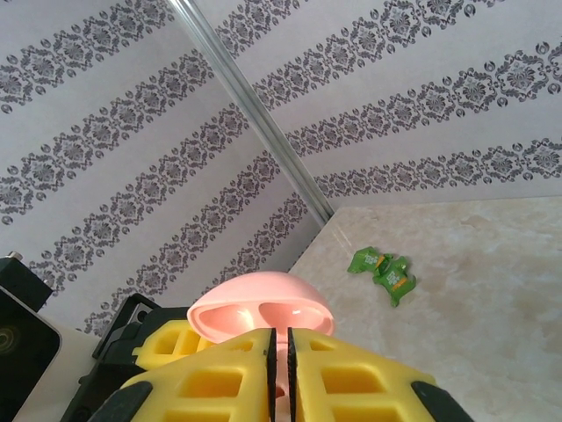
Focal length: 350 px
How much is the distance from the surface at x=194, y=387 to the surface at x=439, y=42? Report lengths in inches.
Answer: It's about 21.9in.
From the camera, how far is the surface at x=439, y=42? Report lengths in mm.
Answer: Depth: 485mm.
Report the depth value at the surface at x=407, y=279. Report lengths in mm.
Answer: It's 553mm away.
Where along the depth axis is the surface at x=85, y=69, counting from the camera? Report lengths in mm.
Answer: Maybe 619mm.
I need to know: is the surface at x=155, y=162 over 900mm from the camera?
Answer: No.
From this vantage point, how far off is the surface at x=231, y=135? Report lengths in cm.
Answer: Roughly 79.2cm.
